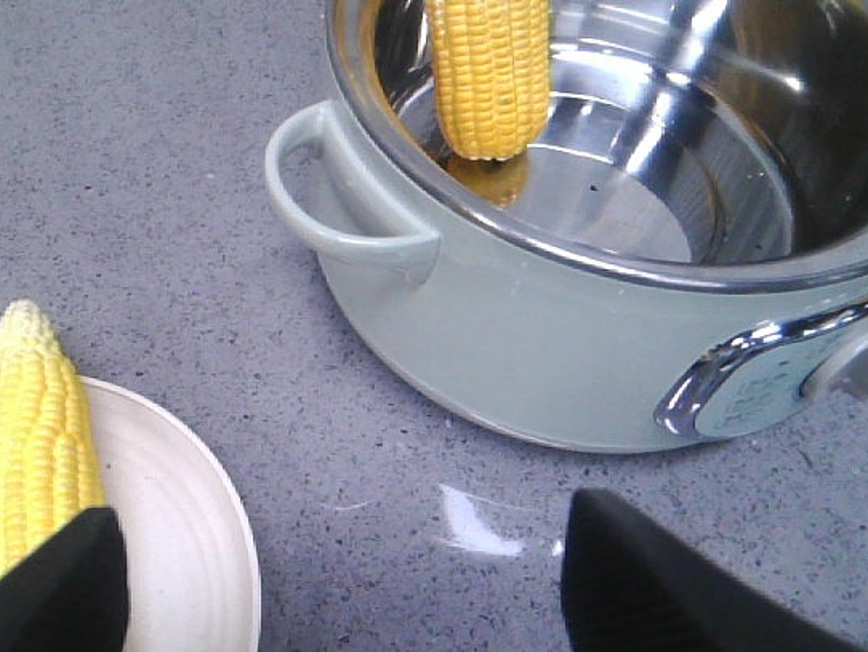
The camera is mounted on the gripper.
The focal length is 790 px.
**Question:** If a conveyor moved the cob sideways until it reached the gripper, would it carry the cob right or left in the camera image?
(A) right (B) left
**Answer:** (B) left

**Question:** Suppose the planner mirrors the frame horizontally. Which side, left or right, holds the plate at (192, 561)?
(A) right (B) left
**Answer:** (A) right

